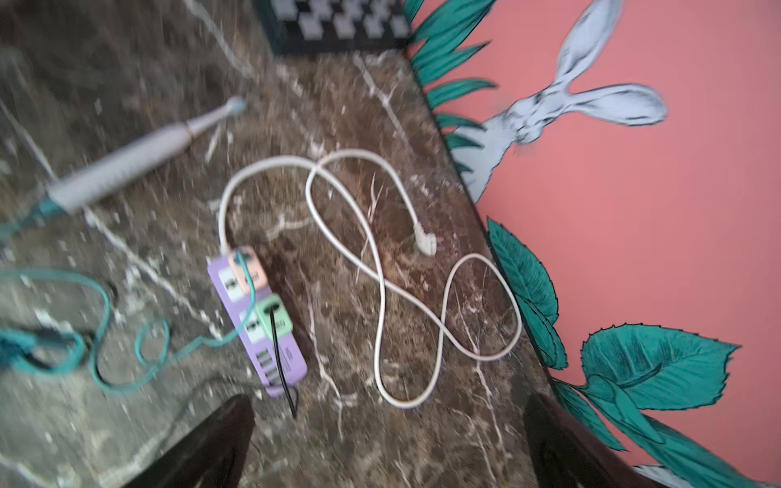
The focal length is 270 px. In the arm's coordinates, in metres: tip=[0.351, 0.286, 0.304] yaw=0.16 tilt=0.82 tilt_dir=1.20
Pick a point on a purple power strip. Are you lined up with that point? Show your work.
Purple power strip: at (257, 321)
Where the gripper would land if lowered straight down: (283, 342)
Error right in the picture ≈ -0.030 m
Error up in the picture ≈ 0.022 m
Picture right, in the arm's axes = (cos(yaw), sin(yaw)) = (cos(0.16), sin(0.16)) = (0.987, 0.159)
Picture up, in the arm's axes = (-sin(yaw), cos(yaw)) = (-0.159, 0.987)
Move = error right * picture right + error up * picture up = -0.030 * (0.987, 0.159) + 0.022 * (-0.159, 0.987) = (-0.033, 0.017) m
Goal = tip + move = (0.351, 0.286) + (-0.033, 0.017) = (0.318, 0.303) m
Length of the move = sqrt((-0.033)^2 + 0.017^2) = 0.037 m
Lined up (within 0.02 m)? 0.037 >= 0.02, so no
